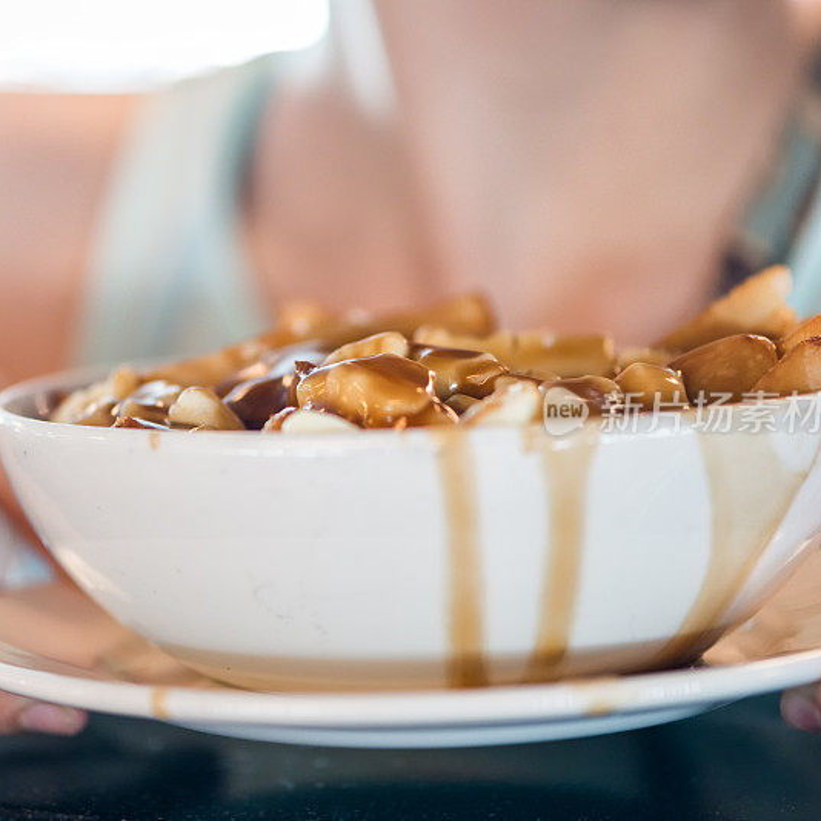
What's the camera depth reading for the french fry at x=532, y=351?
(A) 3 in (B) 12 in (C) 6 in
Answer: B
